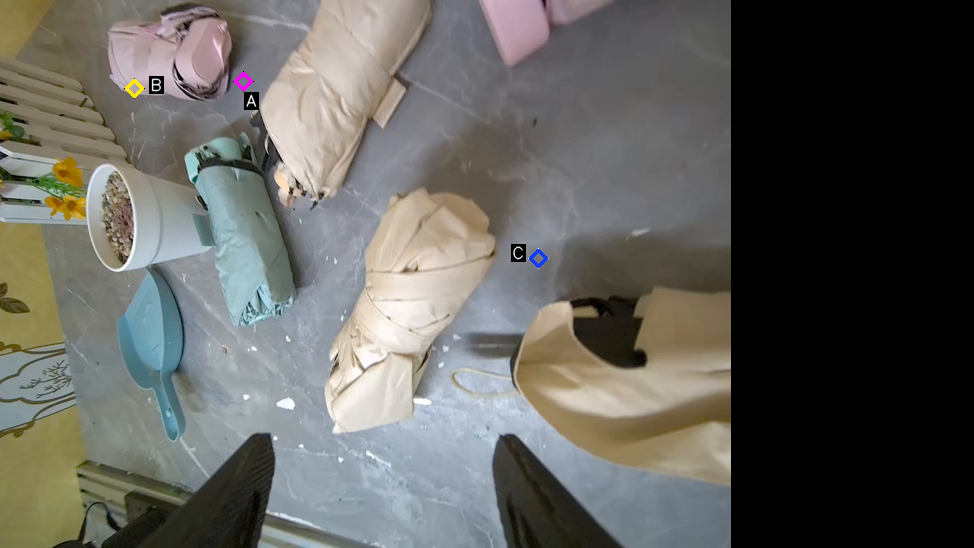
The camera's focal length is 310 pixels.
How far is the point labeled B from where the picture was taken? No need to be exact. 344 mm
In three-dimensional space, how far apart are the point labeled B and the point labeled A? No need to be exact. 129 mm
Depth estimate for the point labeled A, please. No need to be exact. 318 mm
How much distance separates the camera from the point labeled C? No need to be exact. 202 mm
